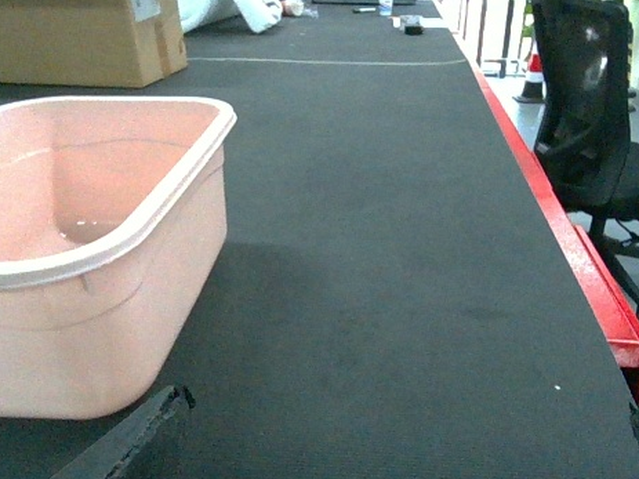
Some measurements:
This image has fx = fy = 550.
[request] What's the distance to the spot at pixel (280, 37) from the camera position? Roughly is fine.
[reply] Roughly 77 inches.
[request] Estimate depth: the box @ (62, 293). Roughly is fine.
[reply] That's 12 inches.
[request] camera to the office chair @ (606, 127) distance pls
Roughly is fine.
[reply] It's about 64 inches away.
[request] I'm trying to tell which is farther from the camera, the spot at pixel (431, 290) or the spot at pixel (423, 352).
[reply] The spot at pixel (431, 290) is more distant.
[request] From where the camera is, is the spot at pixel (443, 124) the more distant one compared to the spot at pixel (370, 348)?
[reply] yes
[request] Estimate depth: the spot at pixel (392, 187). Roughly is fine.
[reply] 30 inches, roughly.
